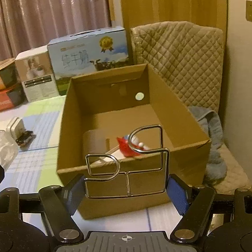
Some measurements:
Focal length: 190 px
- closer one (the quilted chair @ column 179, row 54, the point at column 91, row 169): the point at column 91, row 169
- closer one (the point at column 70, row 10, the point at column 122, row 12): the point at column 122, row 12
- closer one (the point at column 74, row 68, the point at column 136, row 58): the point at column 74, row 68
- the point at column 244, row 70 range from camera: 75 cm
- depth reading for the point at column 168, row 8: 71 cm
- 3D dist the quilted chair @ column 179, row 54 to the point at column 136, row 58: 19 cm
